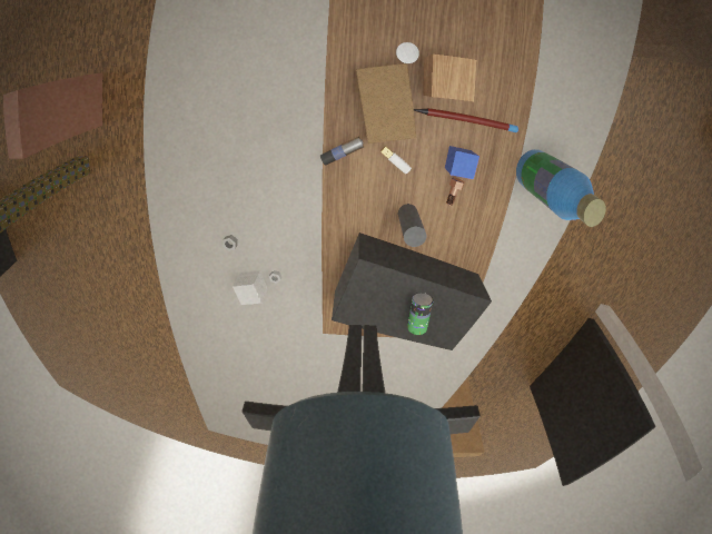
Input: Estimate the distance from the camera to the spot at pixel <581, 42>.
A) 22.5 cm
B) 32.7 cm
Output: A
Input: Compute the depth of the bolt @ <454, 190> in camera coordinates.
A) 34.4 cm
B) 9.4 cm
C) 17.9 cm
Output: A
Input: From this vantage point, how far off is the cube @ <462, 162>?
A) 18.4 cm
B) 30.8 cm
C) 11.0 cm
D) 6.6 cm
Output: B
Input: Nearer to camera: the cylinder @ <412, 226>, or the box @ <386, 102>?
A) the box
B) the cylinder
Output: A
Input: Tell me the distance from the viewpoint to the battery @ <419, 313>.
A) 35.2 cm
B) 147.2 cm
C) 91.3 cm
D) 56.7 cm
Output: A
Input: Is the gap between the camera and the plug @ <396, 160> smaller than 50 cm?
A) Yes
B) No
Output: A
